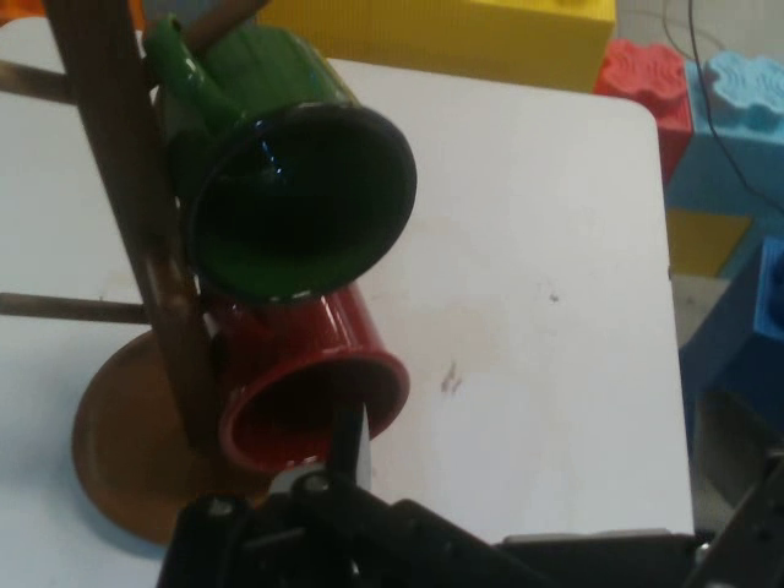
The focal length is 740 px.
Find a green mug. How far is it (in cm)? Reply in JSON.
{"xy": [295, 178], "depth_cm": 32.3}
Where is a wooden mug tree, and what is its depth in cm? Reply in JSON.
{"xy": [107, 80], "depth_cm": 21.8}
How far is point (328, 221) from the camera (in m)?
0.317
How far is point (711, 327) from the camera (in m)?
1.067
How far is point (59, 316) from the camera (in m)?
0.314
